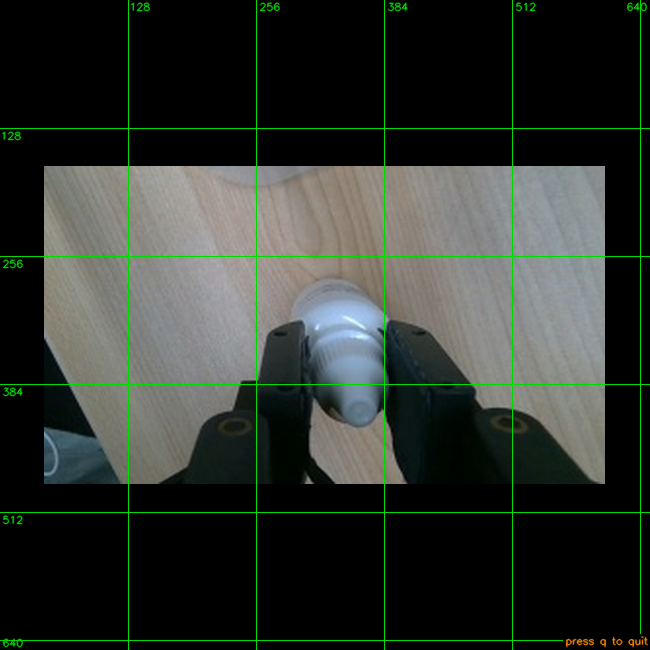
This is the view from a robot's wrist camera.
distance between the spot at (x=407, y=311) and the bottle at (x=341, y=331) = 6.6 cm.
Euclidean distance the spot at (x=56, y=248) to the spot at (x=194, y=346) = 6.5 cm.
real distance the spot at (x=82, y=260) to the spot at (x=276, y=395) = 12.7 cm.
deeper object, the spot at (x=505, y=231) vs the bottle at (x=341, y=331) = The spot at (x=505, y=231).
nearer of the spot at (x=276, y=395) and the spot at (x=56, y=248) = The spot at (x=276, y=395).
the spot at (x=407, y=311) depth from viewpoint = 16.4 cm.
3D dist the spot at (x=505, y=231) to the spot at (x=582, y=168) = 3.3 cm.
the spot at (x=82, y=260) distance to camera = 16.1 cm.
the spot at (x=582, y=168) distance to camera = 15.2 cm.
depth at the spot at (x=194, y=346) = 16.8 cm.
